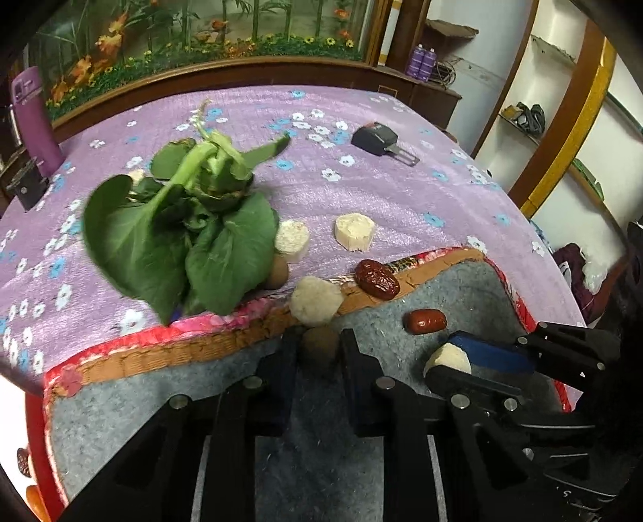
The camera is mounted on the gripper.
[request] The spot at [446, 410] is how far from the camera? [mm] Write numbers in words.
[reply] Sixty-five millimetres
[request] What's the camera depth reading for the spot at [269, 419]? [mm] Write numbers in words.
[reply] Sixty-nine millimetres
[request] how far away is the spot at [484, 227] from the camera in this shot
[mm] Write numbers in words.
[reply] Two hundred twenty-eight millimetres
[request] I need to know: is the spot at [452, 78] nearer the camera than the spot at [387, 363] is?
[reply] No
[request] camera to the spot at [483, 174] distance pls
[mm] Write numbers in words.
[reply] Two hundred ninety-two millimetres
